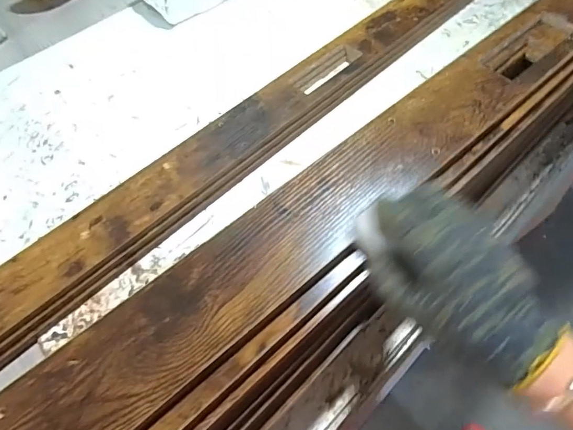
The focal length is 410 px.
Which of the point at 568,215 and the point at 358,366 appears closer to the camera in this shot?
the point at 358,366

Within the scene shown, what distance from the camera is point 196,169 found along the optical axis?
0.57m

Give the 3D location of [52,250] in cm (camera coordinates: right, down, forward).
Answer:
(-28.0, 4.0, 53.9)

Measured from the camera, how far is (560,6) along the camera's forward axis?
457 mm

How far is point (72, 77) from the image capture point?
778mm

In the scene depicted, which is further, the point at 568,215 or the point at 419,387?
the point at 568,215

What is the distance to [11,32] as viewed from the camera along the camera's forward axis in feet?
2.86

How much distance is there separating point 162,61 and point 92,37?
0.608 ft

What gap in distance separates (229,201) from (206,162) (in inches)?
2.44

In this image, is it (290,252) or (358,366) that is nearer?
(290,252)

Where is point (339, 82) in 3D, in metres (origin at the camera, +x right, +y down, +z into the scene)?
(0.083, -0.207, 0.629)

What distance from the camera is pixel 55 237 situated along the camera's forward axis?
54.7cm

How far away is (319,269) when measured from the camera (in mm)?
334

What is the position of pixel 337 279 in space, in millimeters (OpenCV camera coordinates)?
(42, 51, 337)

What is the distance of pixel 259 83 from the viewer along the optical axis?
72.7 cm

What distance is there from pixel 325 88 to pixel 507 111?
302 mm

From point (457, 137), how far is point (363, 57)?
32.9cm

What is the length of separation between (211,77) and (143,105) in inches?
5.02

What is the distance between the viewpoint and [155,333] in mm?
323

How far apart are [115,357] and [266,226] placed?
143mm

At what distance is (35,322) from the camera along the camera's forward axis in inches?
20.58

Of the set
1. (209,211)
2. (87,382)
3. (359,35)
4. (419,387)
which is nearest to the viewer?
(87,382)

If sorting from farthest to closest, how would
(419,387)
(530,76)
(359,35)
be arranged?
1. (419,387)
2. (359,35)
3. (530,76)
